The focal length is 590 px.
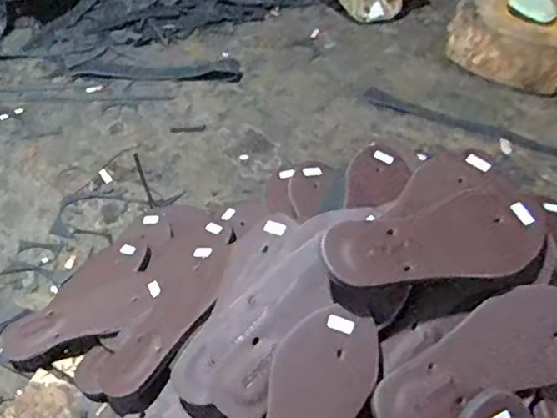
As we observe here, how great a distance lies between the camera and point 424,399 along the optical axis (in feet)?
1.956

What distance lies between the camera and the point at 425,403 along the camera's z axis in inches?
23.40

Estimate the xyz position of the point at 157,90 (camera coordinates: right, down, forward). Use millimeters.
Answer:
(-264, -246, 1235)

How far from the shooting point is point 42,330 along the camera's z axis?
0.743m

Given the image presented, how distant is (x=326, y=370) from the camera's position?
1.957 feet

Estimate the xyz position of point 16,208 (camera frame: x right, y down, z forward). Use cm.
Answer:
(-46.3, -0.3, 96.4)

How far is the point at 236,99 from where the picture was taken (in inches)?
47.84

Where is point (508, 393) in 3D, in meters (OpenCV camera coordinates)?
(0.209, 0.178, 0.597)

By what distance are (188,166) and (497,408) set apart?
665 mm

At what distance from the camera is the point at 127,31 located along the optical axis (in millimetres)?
1385

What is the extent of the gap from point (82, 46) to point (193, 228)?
71.8 centimetres

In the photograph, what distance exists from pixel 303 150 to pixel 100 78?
48.2 cm

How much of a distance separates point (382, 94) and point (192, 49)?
0.425 m

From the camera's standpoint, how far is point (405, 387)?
1.967 ft

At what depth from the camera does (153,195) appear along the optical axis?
1.017m

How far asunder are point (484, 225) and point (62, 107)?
877 mm

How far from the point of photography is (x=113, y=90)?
1.227 meters
